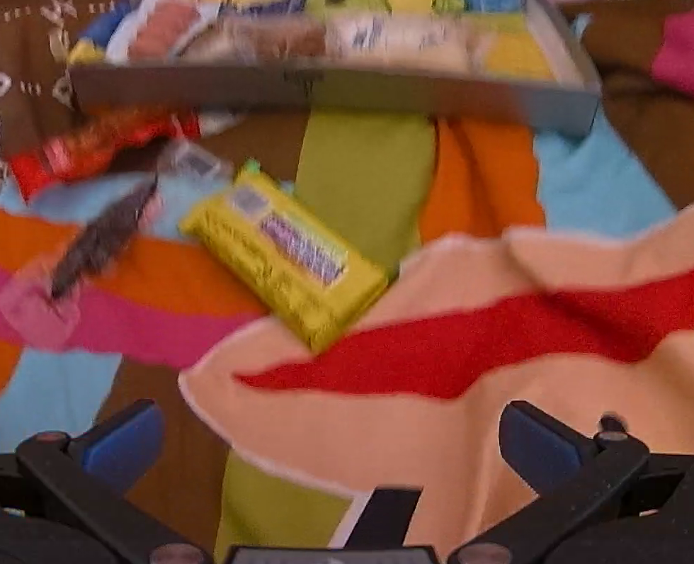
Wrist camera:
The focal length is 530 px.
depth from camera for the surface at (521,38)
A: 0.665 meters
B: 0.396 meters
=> B
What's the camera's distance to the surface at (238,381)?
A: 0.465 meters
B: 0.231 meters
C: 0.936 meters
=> B
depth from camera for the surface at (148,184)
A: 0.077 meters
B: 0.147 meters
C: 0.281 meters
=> C
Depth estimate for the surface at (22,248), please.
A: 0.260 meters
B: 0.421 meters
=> A
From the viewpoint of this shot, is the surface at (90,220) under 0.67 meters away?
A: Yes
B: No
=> A
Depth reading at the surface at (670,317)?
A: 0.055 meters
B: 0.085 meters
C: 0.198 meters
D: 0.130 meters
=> C
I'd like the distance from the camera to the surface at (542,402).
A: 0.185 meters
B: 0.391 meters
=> A
